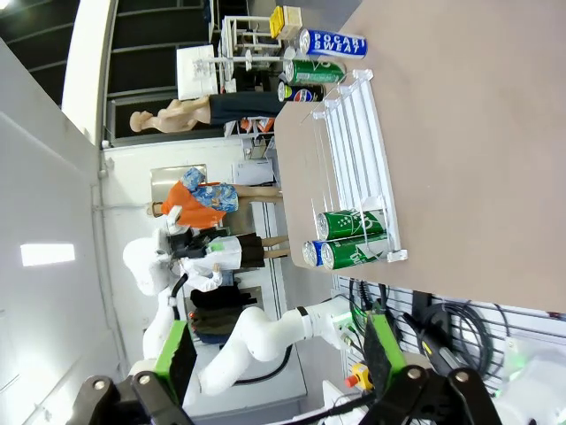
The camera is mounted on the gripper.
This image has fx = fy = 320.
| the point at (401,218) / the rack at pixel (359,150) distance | 19 centimeters |
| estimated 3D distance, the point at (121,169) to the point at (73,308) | 220 centimeters |
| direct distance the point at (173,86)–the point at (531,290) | 497 centimeters |
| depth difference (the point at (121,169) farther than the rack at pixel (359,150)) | 351 centimeters |
